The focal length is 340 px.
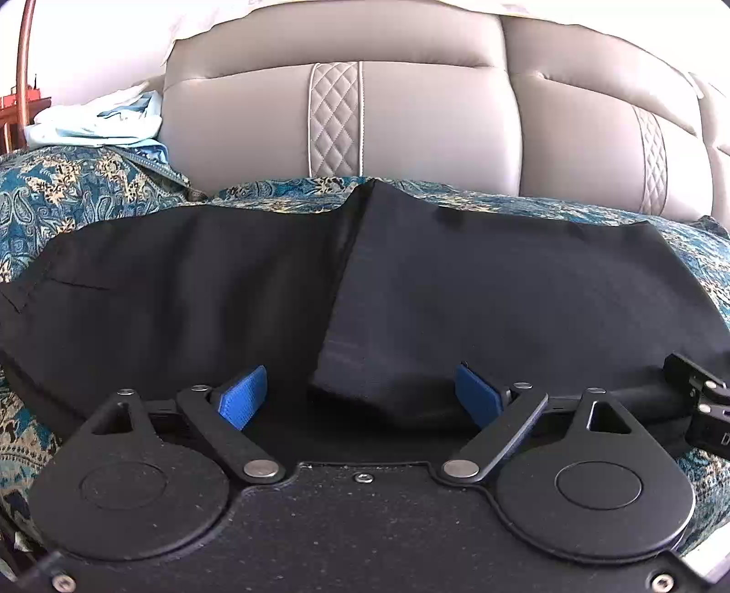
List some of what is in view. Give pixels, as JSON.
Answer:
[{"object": "teal patterned bedspread", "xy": [68, 191]}]

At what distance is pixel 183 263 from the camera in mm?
221

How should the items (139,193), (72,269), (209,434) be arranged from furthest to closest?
1. (139,193)
2. (72,269)
3. (209,434)

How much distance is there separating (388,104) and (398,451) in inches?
20.66

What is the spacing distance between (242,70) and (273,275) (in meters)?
0.53

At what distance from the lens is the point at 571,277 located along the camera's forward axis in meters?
0.22

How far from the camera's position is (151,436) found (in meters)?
0.06

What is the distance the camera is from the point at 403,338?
0.590 feet

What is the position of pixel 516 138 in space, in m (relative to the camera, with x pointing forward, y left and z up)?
(0.531, -0.279, 0.272)

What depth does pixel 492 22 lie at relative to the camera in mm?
494

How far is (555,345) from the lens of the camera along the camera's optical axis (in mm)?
173

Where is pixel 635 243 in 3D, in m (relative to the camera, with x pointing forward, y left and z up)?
(0.251, -0.265, 0.043)

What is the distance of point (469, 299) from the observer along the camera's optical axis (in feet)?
0.69

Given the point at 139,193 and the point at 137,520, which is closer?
the point at 137,520

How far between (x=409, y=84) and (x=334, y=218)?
0.38 meters

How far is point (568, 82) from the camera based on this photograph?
1.682 ft

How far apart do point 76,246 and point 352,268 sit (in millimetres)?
265

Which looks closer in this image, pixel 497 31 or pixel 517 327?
pixel 517 327
